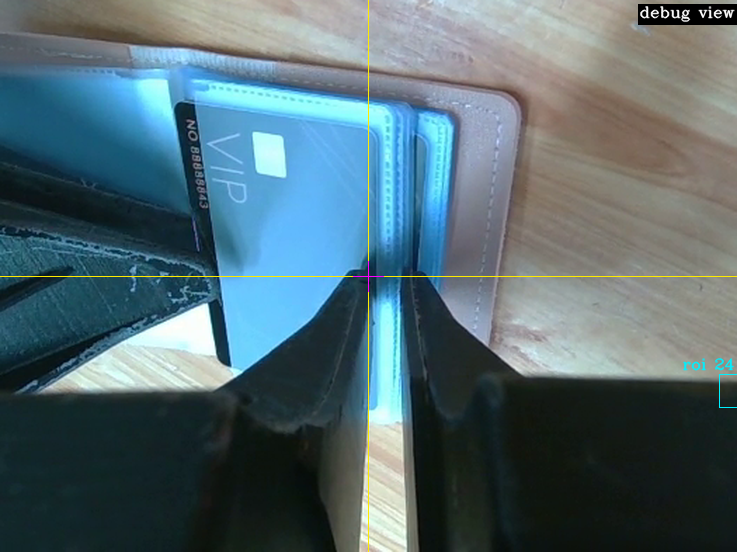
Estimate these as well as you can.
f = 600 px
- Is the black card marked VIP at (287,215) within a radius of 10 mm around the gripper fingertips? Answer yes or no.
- No
